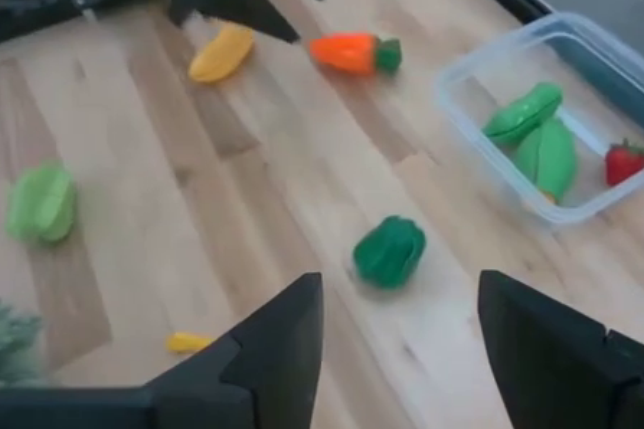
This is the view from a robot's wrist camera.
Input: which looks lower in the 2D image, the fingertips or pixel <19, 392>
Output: pixel <19, 392>
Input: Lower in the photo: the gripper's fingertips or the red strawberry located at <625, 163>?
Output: the gripper's fingertips
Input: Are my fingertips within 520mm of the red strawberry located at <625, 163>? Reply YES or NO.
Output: YES
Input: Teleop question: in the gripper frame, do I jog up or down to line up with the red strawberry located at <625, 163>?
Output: down
